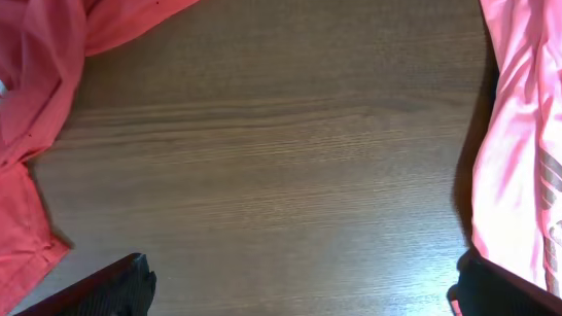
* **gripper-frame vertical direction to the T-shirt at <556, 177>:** down
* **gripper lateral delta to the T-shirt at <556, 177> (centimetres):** right 22.4
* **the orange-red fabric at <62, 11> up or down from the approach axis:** up
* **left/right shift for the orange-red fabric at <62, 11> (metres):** left 0.242
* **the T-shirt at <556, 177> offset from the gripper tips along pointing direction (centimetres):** 18.9
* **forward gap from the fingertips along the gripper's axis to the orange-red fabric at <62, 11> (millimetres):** 281
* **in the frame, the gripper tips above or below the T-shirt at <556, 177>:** below
